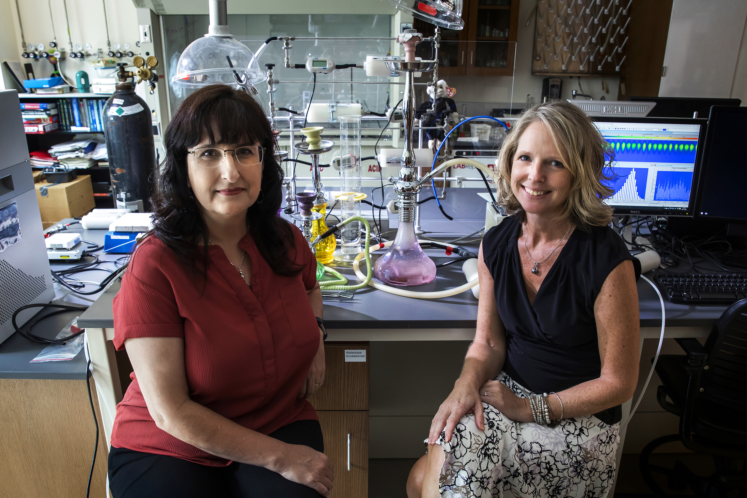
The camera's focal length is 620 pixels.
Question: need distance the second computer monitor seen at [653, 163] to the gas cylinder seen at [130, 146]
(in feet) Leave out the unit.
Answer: 6.1

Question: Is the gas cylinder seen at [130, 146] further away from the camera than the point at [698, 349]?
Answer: Yes.

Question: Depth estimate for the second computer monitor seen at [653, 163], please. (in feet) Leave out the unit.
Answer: 6.7

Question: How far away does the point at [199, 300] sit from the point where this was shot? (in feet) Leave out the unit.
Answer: 4.7

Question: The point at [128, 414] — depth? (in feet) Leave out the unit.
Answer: 4.9

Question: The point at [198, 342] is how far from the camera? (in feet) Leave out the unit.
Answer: 4.7

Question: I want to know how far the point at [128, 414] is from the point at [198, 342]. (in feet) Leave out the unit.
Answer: 0.9

